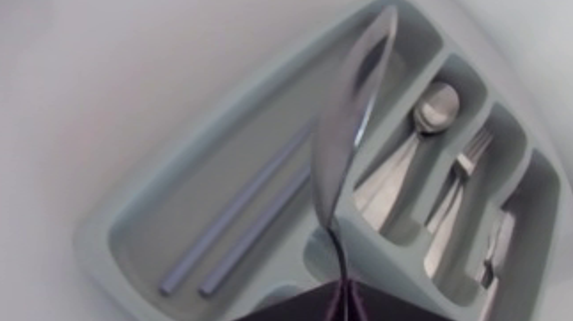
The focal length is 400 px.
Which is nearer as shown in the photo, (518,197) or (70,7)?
(70,7)

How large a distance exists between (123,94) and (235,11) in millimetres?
131

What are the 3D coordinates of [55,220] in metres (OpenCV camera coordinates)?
(-0.132, 0.031, 0.201)

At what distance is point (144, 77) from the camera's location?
0.871 ft

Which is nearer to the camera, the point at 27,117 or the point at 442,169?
the point at 27,117

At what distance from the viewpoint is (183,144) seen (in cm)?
21.2

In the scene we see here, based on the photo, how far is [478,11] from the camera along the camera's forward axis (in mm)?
566

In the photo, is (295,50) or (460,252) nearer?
(295,50)

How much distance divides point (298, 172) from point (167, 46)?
0.14 m

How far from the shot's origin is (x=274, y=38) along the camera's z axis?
33.6 cm

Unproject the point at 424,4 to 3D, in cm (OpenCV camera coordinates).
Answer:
(18.1, -21.6, 49.9)

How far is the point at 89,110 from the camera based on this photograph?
237 mm

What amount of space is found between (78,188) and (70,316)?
7.3 cm

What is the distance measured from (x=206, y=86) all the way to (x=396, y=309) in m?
0.24

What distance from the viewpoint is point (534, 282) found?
0.29 m

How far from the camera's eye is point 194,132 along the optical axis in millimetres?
216

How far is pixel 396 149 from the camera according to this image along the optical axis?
333mm

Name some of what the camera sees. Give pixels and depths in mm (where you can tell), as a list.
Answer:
- tray (128, 222): 205 mm
- slim metal utensil (341, 133)
